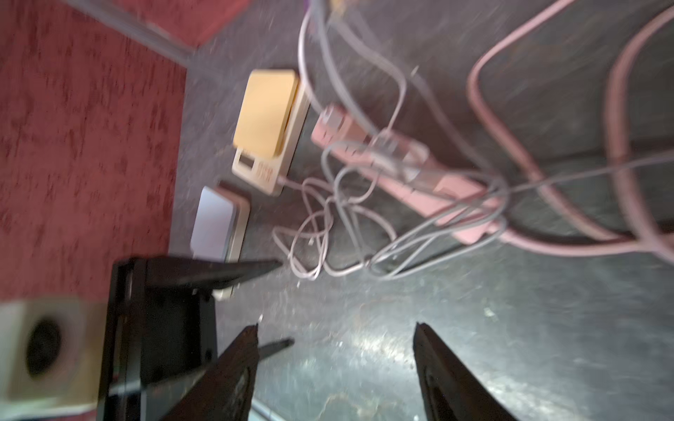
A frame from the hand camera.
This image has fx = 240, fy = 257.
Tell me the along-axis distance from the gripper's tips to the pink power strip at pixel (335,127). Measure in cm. 17.6
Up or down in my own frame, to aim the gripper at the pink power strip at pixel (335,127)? up
